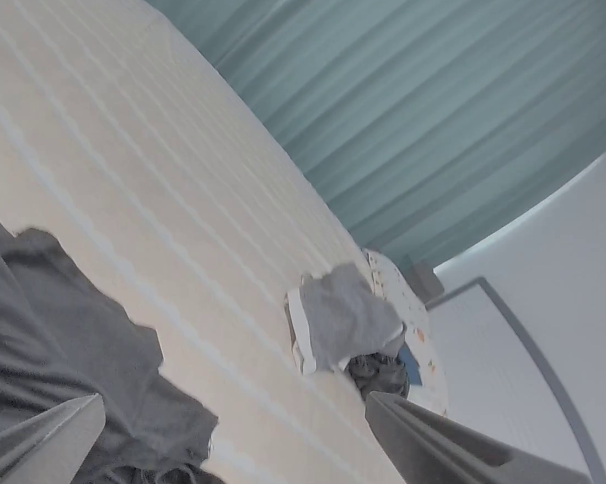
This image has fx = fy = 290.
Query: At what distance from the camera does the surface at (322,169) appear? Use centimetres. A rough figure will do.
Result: 162 centimetres from the camera.
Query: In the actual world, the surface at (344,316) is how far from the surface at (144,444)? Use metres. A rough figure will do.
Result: I get 0.34 metres.
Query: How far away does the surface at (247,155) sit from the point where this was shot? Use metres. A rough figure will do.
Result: Approximately 0.73 metres.
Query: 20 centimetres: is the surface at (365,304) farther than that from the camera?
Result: Yes
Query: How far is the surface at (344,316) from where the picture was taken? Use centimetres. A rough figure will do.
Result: About 43 centimetres.
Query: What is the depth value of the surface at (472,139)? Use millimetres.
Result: I'd estimate 1470 millimetres.
